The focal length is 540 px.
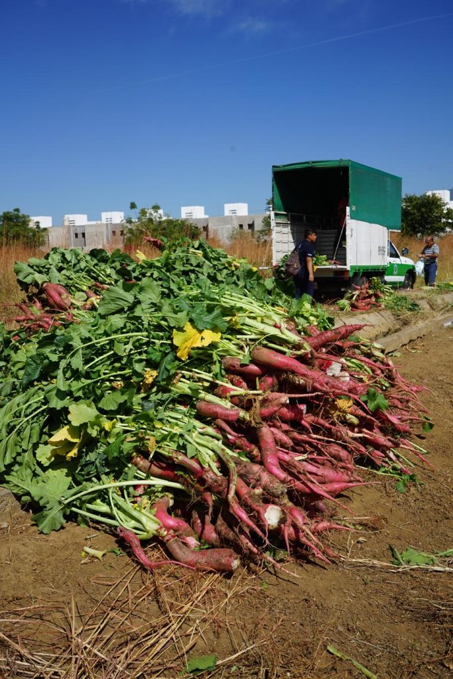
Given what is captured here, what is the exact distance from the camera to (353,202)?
13.4 meters

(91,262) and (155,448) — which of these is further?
(91,262)

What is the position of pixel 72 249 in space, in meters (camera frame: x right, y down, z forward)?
(-2.02, -1.18, 7.11)

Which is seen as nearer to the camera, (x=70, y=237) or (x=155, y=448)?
(x=155, y=448)

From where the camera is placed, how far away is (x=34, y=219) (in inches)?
2576

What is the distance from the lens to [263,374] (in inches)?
164

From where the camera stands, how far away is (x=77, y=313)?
527 centimetres

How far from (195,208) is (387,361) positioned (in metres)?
61.9

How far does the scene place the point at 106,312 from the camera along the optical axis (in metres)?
4.45

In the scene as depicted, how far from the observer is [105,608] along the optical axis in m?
3.12

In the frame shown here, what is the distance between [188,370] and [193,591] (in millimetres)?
1546

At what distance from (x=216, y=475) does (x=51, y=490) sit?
120cm

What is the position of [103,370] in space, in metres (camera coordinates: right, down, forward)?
(-0.90, 0.23, 3.96)

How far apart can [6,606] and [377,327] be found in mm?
8233

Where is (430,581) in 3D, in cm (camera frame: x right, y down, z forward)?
(128, 152, 339)

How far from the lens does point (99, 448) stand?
3.78 metres

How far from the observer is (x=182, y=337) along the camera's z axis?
152 inches

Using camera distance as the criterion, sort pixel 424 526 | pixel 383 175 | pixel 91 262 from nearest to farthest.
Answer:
1. pixel 424 526
2. pixel 91 262
3. pixel 383 175

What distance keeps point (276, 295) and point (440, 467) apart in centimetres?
237

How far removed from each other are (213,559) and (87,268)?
14.3 feet

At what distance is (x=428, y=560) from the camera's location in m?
3.59

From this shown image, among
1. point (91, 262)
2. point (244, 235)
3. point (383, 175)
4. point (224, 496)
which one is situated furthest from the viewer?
point (244, 235)
